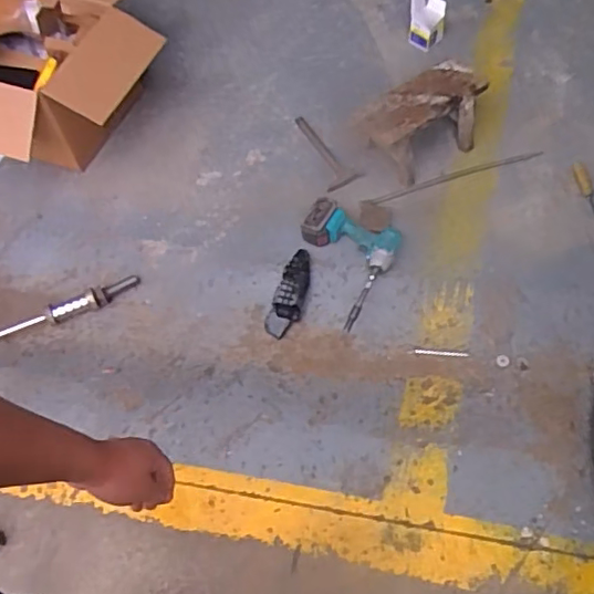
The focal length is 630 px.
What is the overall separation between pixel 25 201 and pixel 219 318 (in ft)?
2.282

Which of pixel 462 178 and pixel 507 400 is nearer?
pixel 507 400

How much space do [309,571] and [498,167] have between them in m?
1.191

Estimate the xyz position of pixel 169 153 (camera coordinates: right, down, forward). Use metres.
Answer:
(-0.378, -0.428, 1.859)

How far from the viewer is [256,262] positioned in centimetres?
168.5

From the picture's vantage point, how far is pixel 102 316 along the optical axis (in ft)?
5.520

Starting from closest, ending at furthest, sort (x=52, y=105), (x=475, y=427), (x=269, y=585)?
(x=269, y=585)
(x=475, y=427)
(x=52, y=105)

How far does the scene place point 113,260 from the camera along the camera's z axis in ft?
5.711

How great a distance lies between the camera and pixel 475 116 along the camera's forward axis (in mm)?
1753

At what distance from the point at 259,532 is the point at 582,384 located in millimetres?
812

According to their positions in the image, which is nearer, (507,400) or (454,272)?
(507,400)

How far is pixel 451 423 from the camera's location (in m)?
1.442

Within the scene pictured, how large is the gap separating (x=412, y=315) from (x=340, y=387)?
0.876 feet

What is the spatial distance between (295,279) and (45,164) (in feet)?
2.802

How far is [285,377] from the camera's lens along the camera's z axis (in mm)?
1544

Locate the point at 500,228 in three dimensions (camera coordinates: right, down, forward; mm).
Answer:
(549, -185, 1698)

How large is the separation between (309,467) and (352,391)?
214mm

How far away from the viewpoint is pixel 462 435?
1420 mm

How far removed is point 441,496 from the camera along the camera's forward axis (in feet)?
4.428

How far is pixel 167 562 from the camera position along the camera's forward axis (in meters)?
1.340

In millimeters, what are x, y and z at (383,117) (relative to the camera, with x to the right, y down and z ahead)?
(232, -482, 1686)

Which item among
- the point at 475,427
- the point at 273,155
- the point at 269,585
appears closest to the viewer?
the point at 269,585
